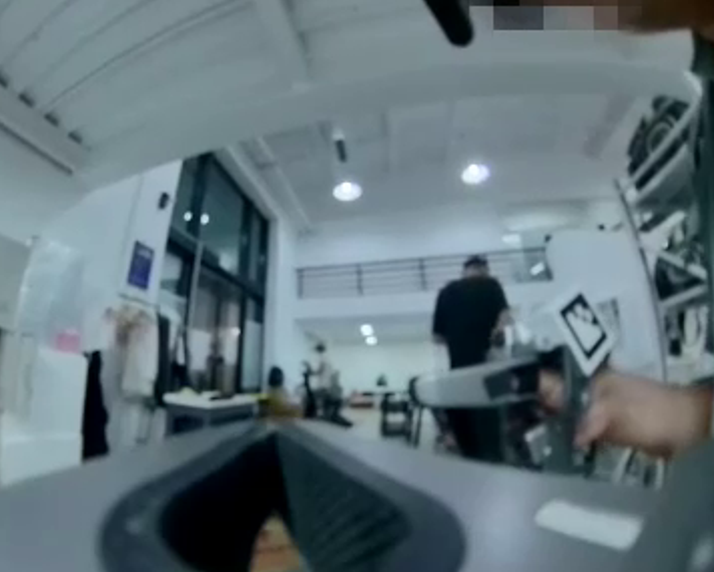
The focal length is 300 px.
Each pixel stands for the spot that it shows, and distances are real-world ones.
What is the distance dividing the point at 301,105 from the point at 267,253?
5.172 m

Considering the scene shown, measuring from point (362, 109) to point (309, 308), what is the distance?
5.774 meters

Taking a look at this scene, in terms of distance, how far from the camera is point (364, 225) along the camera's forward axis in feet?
23.866

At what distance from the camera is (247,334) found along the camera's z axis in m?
5.241

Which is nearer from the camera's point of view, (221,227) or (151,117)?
(151,117)

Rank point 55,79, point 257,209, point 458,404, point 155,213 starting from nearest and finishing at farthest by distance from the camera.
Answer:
point 458,404
point 55,79
point 155,213
point 257,209

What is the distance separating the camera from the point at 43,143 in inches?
48.99

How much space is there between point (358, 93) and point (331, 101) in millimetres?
144

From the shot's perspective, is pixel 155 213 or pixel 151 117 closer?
pixel 151 117

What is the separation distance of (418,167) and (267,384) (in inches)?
204.67

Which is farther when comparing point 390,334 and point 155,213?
point 390,334

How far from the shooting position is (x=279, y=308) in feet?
20.107

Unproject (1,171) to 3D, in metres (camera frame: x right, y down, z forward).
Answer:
(-2.235, -0.760, 1.006)

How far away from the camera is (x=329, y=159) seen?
5.519m

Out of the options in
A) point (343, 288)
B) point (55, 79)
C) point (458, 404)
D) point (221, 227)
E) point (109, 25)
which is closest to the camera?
point (458, 404)

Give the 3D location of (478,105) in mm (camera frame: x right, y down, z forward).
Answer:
(2112, -2874, 4574)

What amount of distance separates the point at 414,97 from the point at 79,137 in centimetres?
238.0

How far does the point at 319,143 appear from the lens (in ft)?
16.724

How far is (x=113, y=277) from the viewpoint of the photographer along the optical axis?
2.032 meters

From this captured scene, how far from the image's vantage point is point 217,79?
140.2cm

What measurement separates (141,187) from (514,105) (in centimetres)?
564.5

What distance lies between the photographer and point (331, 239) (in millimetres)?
7273

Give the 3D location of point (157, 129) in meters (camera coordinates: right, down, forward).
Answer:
(-1.250, -1.047, 1.534)
